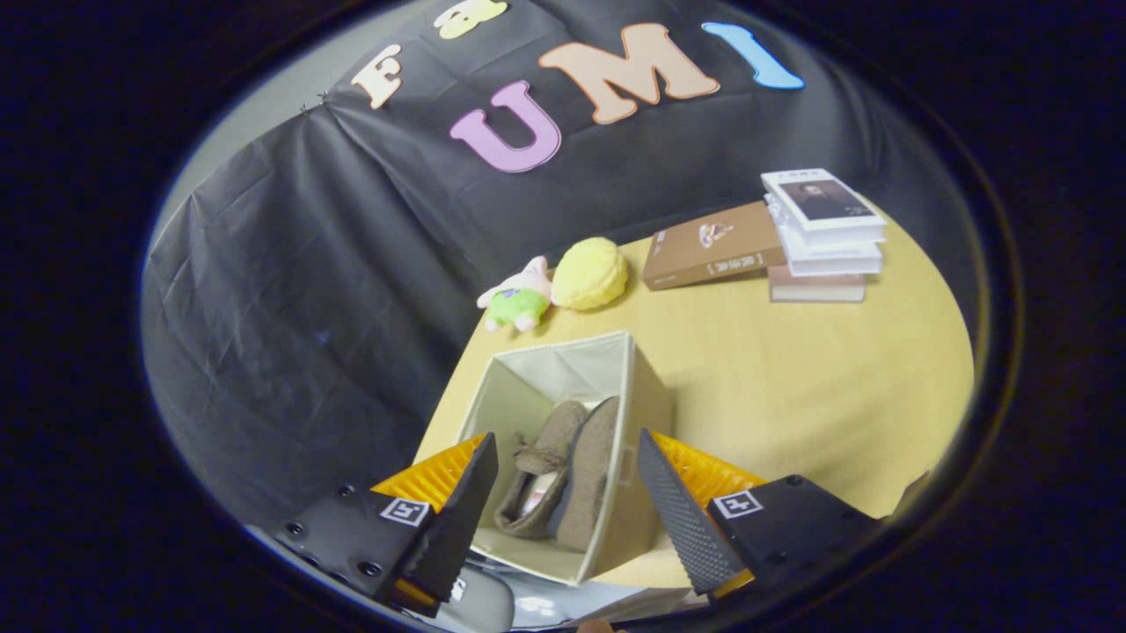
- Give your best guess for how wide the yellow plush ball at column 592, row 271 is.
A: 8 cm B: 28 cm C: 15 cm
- C
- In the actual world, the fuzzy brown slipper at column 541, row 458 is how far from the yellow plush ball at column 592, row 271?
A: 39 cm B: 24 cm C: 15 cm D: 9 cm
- A
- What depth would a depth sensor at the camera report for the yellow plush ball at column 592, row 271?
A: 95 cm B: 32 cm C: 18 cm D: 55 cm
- D
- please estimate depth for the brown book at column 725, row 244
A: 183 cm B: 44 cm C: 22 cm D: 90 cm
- B
